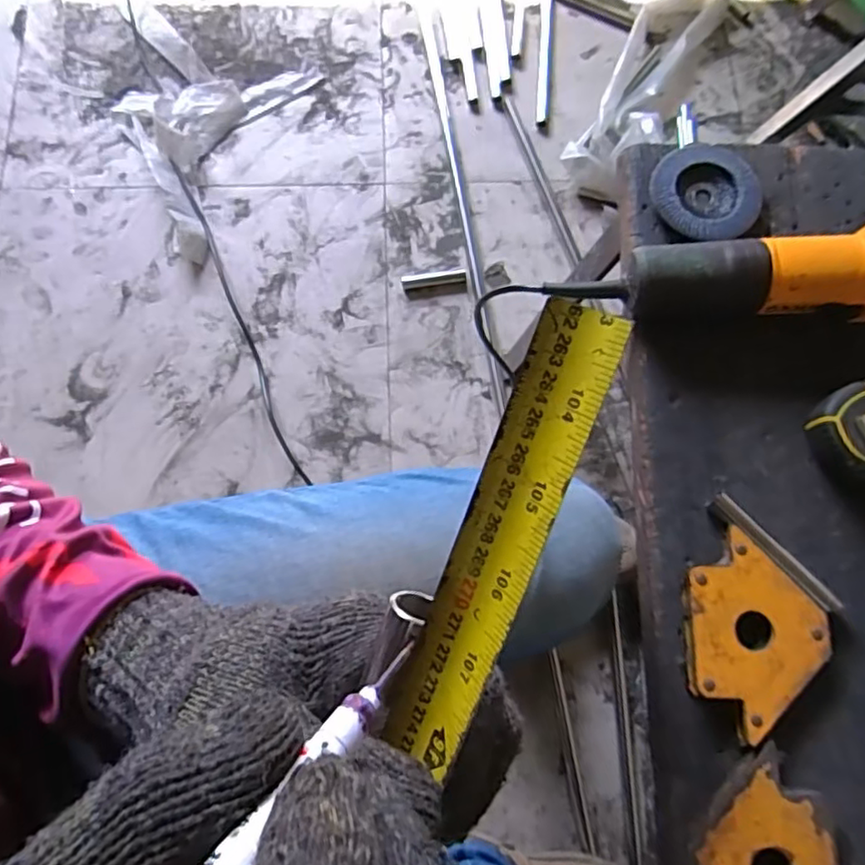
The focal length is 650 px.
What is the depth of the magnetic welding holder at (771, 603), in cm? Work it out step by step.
Endpoints: (688, 570), (807, 685)
Real size ~ 12.3 cm
Size in pixels = sqrt((807 - 688)**2 + (685 - 570)**2) = 165 px
Distance from the camera = focal length * real size / size in pixels = 650 * 12.3 / 165 = 48.5 cm
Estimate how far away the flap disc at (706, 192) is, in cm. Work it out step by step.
Endpoints: (648, 192), (762, 192)
Real size ~ 10.2 cm
Size in pixels = 762 - 648 = 114 px
Distance from the camera = focal length * real size / size in pixels = 650 * 10.2 / 114 = 58.2 cm
